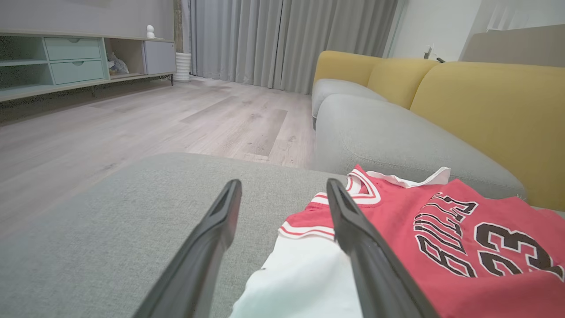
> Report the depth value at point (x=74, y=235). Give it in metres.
It's about 0.211 m away.
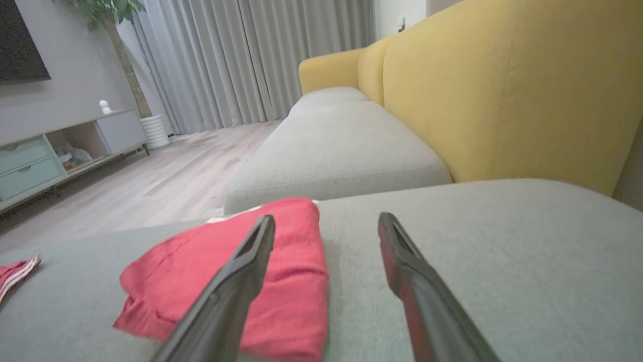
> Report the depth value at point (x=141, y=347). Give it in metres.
It's about 0.196 m away.
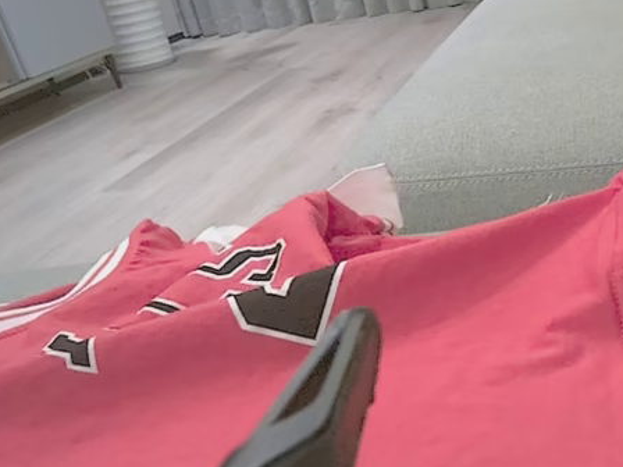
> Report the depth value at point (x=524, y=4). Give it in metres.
It's about 1.082 m away.
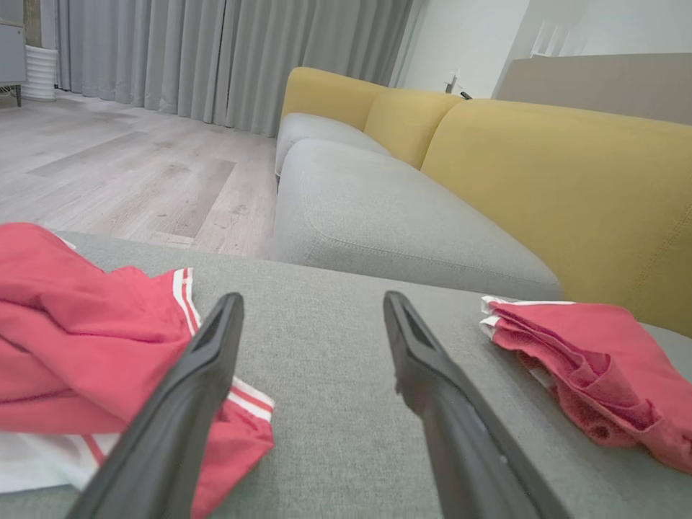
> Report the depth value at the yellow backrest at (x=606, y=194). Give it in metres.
It's about 0.761 m away.
